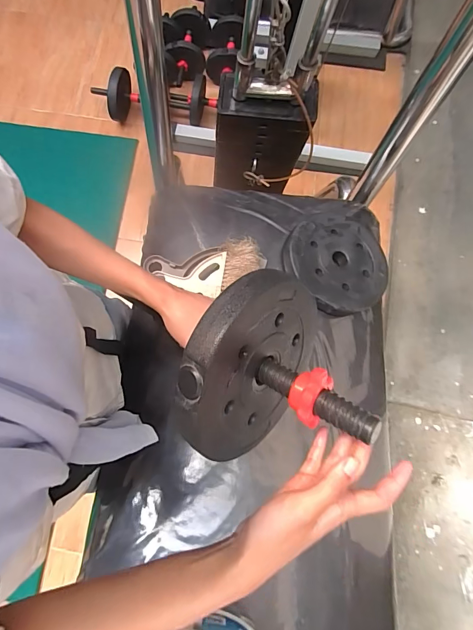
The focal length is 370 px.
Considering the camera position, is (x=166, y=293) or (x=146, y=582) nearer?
(x=146, y=582)

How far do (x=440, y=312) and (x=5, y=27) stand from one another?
202.1 centimetres

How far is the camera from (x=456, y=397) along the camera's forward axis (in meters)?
1.287

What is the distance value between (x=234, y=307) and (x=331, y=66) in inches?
62.32

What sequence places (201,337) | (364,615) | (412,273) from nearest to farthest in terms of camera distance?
(201,337) → (364,615) → (412,273)

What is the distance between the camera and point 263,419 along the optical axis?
0.402 meters

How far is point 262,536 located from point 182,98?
53.68 inches

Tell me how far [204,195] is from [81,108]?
3.187 ft

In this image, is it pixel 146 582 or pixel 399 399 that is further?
pixel 399 399

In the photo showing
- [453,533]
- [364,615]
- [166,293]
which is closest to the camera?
[166,293]

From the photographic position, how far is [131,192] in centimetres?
129.1

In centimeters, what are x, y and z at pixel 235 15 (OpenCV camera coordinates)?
(-0.9, -114.3, 122.2)

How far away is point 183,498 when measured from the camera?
0.585m

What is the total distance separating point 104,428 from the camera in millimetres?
422

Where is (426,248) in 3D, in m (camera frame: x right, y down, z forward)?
(0.641, -0.256, 1.337)

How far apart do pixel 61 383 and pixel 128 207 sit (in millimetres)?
1181

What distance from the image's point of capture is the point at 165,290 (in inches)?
15.23

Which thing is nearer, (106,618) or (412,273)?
(106,618)

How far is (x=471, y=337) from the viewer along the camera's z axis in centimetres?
133.0

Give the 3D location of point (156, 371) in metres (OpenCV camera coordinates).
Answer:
(-0.144, 0.085, 0.633)

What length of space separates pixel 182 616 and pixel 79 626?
7.8cm

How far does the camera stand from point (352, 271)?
2.133 feet

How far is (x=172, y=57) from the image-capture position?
121.5cm
